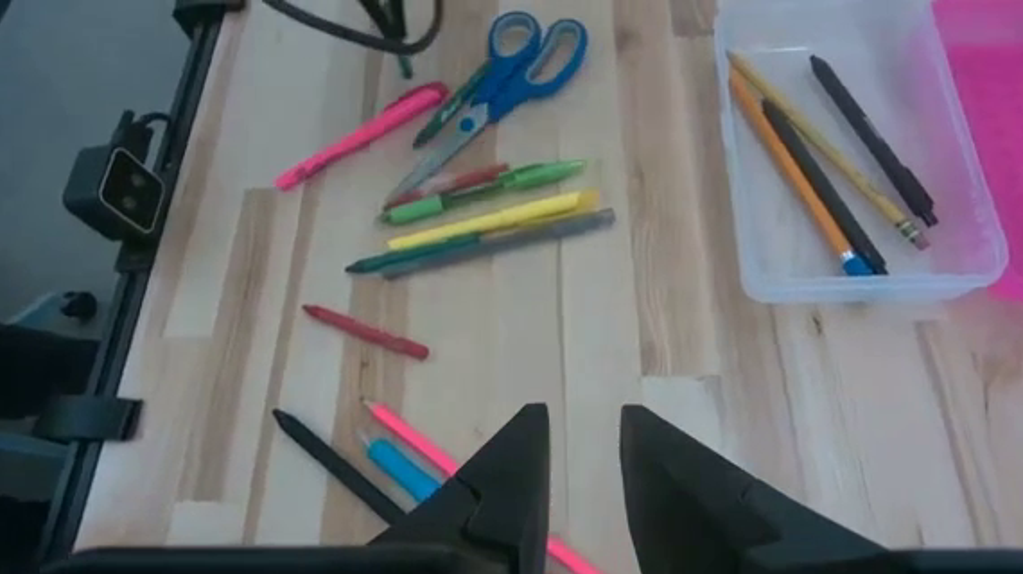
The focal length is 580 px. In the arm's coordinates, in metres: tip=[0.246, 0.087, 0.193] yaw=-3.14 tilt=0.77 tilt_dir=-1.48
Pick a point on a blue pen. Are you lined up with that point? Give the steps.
Blue pen: at (386, 456)
Spot straight below the gripper: (583, 521)
Error right in the image ≈ -0.106 m
Error up in the image ≈ 0.034 m
Image right, in the arm's axes = (cos(yaw), sin(yaw)) = (cos(-3.14), sin(-3.14)) = (-1.000, -0.002)
Image up, in the arm's axes = (-sin(yaw), cos(yaw)) = (0.002, -1.000)
Move = error right * image right + error up * image up = -0.106 * (-1.000, -0.002) + 0.034 * (0.002, -1.000) = (0.106, -0.034) m
New position = tip + move = (0.246, 0.087) + (0.106, -0.034) = (0.352, 0.053) m
Length of the move = sqrt(0.106^2 + (-0.034)^2) = 0.111 m
Lined up (within 0.02 m)? 0.111 >= 0.02, so no
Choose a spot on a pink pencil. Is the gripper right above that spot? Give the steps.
Pink pencil: at (566, 555)
Spot straight below the gripper: (583, 521)
Error right in the image ≈ -0.010 m
Error up in the image ≈ -0.016 m
Image right, in the arm's axes = (cos(yaw), sin(yaw)) = (cos(-3.14), sin(-3.14)) = (-1.000, -0.002)
Image up, in the arm's axes = (-sin(yaw), cos(yaw)) = (0.002, -1.000)
Move = error right * image right + error up * image up = -0.010 * (-1.000, -0.002) + (-0.016) * (0.002, -1.000) = (0.010, 0.016) m
New position = tip + move = (0.246, 0.087) + (0.010, 0.016) = (0.256, 0.103) m
Length of the move = sqrt(0.010^2 + 0.016^2) = 0.019 m
Lined up (within 0.02 m)? 0.019 < 0.02, so yes
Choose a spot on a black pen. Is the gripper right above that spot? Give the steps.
Black pen: at (909, 187)
Spot straight below the gripper: (583, 521)
Error right in the image ≈ 0.199 m
Error up in the image ≈ 0.187 m
Image right, in the arm's axes = (cos(yaw), sin(yaw)) = (cos(-3.14), sin(-3.14)) = (-1.000, -0.002)
Image up, in the arm's axes = (-sin(yaw), cos(yaw)) = (0.002, -1.000)
Move = error right * image right + error up * image up = 0.199 * (-1.000, -0.002) + 0.187 * (0.002, -1.000) = (-0.199, -0.187) m
New position = tip + move = (0.246, 0.087) + (-0.199, -0.187) = (0.047, -0.100) m
Length of the move = sqrt((-0.199)^2 + (-0.187)^2) = 0.273 m
Lined up (within 0.02 m)? 0.273 >= 0.02, so no
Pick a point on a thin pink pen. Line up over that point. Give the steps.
Thin pink pen: at (426, 97)
Spot straight below the gripper: (583, 521)
Error right in the image ≈ -0.103 m
Error up in the image ≈ 0.287 m
Image right, in the arm's axes = (cos(yaw), sin(yaw)) = (cos(-3.14), sin(-3.14)) = (-1.000, -0.002)
Image up, in the arm's axes = (-sin(yaw), cos(yaw)) = (0.002, -1.000)
Move = error right * image right + error up * image up = -0.103 * (-1.000, -0.002) + 0.287 * (0.002, -1.000) = (0.104, -0.287) m
New position = tip + move = (0.246, 0.087) + (0.104, -0.287) = (0.350, -0.200) m
Length of the move = sqrt(0.104^2 + (-0.287)^2) = 0.305 m
Lined up before the move (within 0.02 m)? 0.305 >= 0.02, so no
